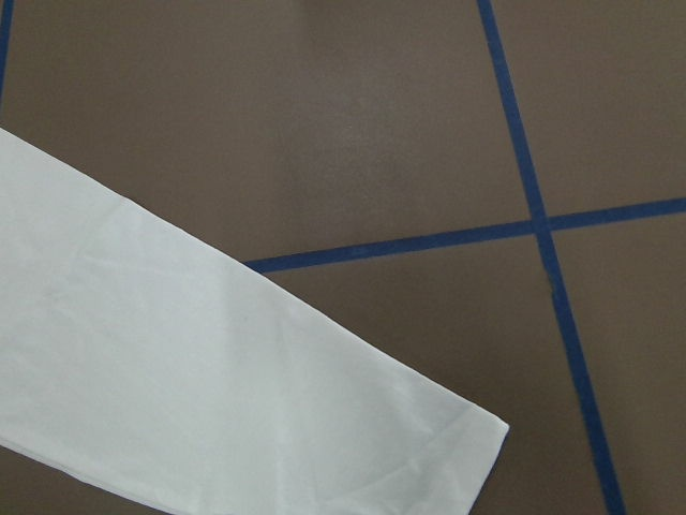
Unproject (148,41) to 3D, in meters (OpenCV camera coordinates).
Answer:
(-0.159, -0.175, 0.403)

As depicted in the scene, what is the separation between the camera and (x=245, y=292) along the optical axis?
33.1 centimetres

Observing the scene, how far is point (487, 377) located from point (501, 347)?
0.020m

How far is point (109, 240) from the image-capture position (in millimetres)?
352

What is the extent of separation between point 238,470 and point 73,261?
0.186 m

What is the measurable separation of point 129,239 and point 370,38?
235mm

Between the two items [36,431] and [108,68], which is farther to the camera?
[108,68]

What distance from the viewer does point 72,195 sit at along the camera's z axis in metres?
0.366

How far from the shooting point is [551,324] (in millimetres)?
306

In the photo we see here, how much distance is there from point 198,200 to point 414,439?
0.712ft

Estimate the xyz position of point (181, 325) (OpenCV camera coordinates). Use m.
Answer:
(-0.108, 0.046, 0.329)

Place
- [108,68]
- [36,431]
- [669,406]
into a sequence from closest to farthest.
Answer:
[669,406] < [36,431] < [108,68]

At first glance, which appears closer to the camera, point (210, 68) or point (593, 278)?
point (593, 278)

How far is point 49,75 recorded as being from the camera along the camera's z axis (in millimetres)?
403

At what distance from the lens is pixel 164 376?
12.60 inches

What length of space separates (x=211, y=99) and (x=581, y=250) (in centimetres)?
28.6

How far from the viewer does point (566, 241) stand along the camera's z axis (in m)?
0.320

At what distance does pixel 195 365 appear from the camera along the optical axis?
32.0 centimetres

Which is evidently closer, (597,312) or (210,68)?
(597,312)

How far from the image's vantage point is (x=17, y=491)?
1.009ft

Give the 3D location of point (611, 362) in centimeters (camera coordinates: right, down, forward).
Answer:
(16.0, 6.4, 29.6)

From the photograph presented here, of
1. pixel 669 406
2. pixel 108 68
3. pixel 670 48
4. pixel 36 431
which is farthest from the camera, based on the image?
pixel 108 68

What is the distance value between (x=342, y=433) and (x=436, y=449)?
56mm
